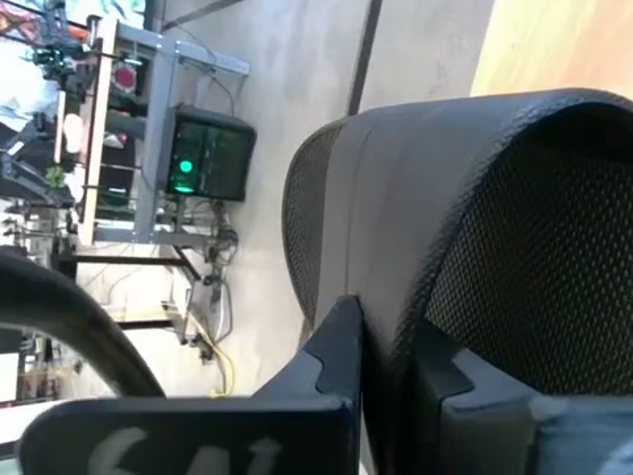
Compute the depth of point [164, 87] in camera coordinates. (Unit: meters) 2.46 m
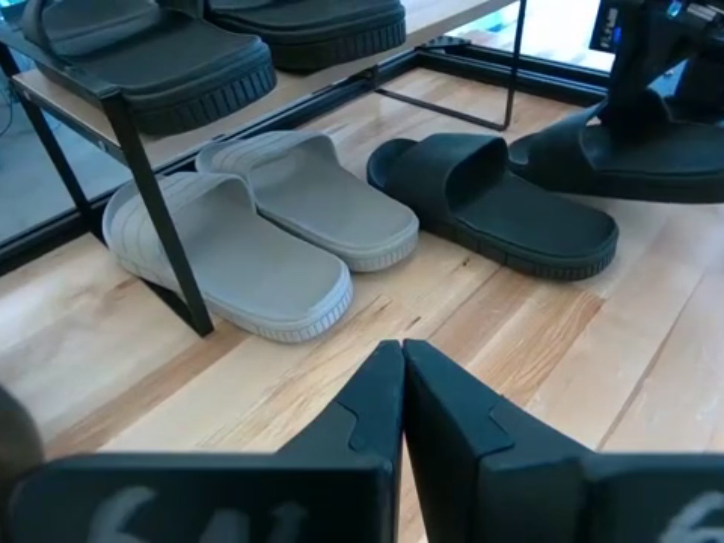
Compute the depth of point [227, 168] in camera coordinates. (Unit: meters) 0.47 m
